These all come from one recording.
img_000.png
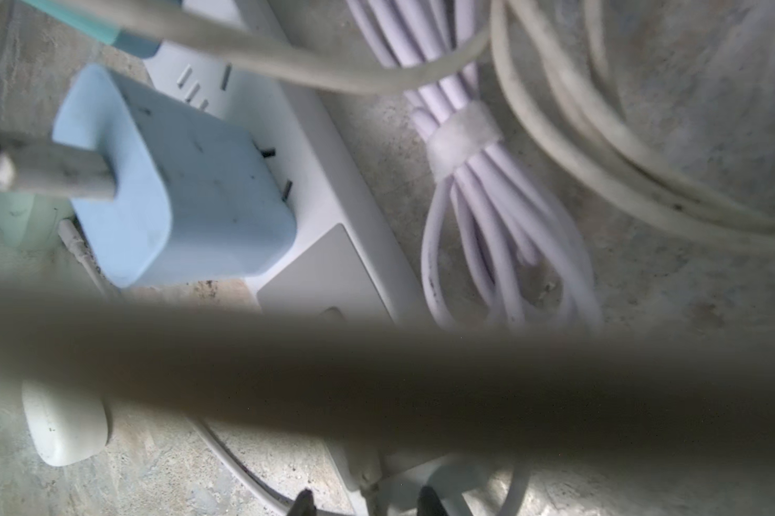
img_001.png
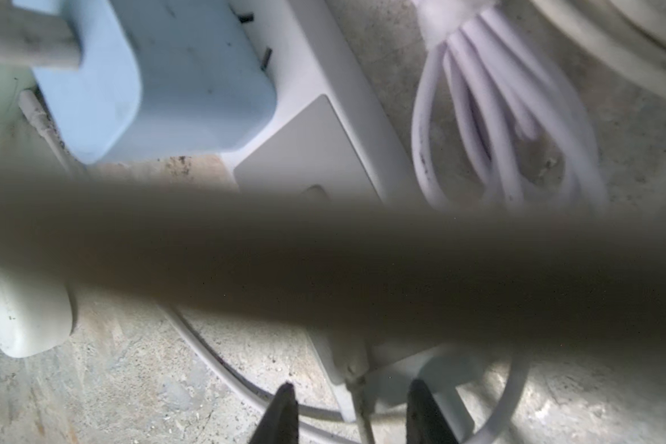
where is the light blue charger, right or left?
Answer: Left.
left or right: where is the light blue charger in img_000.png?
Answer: Left.
